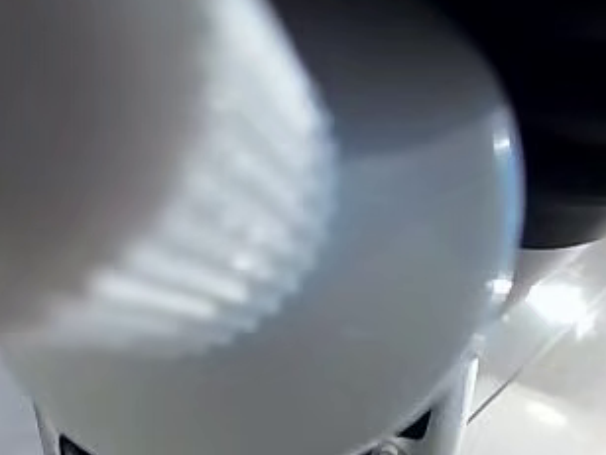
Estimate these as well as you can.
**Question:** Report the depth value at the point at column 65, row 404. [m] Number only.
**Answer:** 0.081

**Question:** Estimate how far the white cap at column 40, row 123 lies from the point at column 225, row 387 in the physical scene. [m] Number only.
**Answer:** 0.036

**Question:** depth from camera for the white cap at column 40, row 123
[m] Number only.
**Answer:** 0.049

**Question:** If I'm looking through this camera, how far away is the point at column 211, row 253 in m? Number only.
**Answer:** 0.056

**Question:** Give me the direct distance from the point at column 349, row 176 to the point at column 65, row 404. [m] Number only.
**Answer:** 0.053

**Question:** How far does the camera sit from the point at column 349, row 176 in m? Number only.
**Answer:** 0.063

